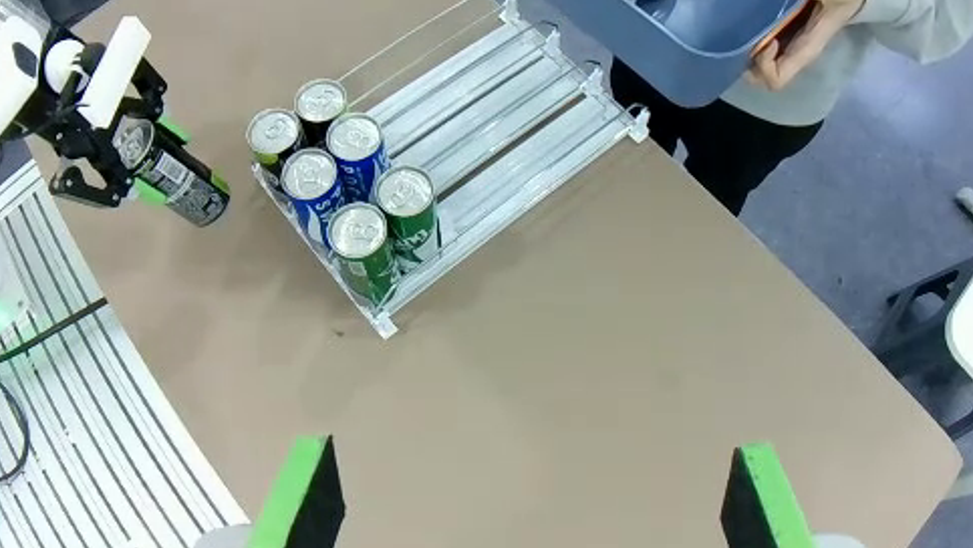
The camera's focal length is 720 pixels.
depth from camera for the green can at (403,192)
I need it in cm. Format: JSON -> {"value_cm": 62.3}
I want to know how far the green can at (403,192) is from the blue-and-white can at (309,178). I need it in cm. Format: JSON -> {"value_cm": 8.7}
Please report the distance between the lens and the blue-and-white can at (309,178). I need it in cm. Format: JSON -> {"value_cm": 62.3}
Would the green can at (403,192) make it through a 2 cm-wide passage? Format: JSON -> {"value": false}
